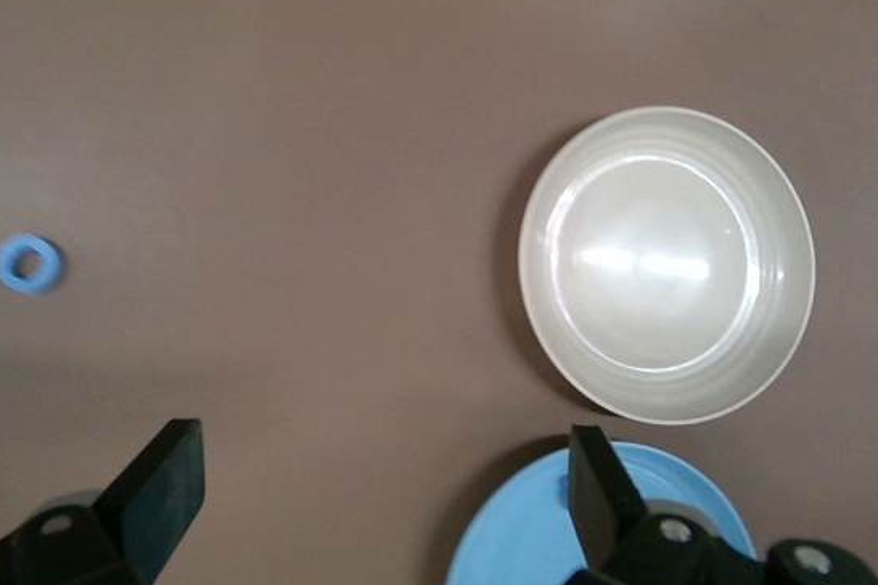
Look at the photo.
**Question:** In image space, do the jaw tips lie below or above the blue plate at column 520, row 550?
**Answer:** above

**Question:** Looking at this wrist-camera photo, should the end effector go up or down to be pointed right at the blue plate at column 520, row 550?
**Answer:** down

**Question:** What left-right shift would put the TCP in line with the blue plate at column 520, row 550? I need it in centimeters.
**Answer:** right 6.6

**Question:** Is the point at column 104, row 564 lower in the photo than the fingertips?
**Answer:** yes

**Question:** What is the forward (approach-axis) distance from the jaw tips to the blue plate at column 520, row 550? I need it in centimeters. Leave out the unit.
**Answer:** 19.3

